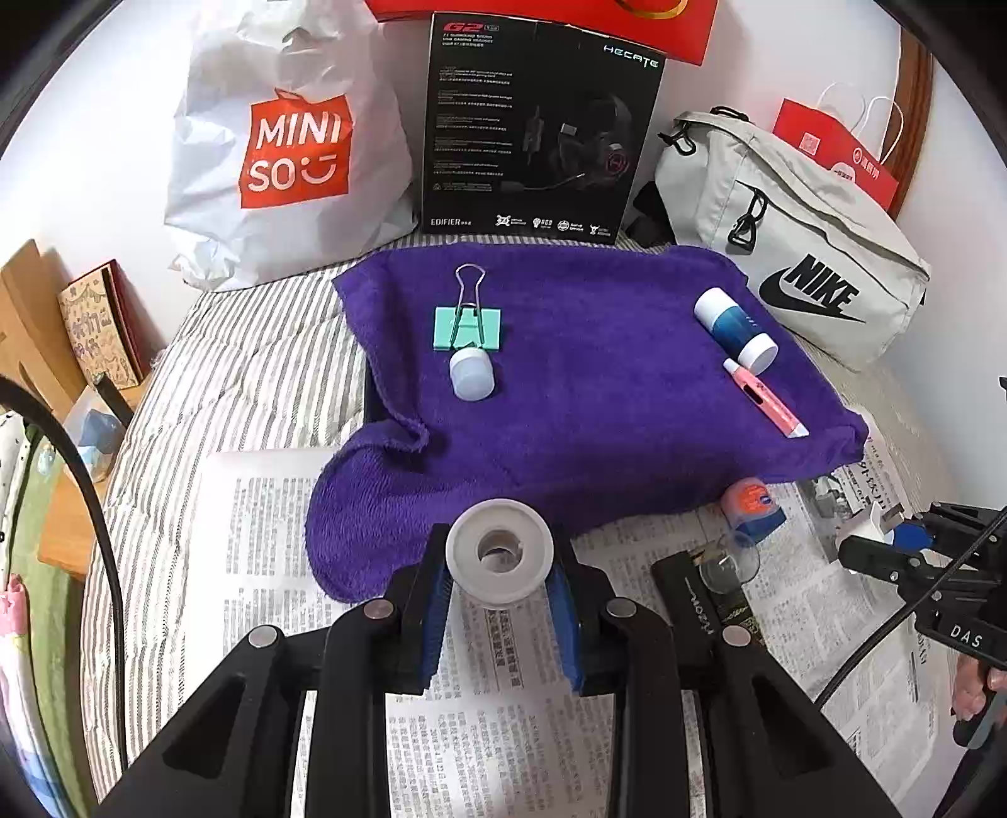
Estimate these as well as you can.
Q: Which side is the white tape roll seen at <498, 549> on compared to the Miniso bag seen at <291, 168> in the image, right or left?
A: Right
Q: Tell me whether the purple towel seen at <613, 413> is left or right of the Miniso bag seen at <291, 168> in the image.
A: Right
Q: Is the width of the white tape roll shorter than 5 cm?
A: Yep
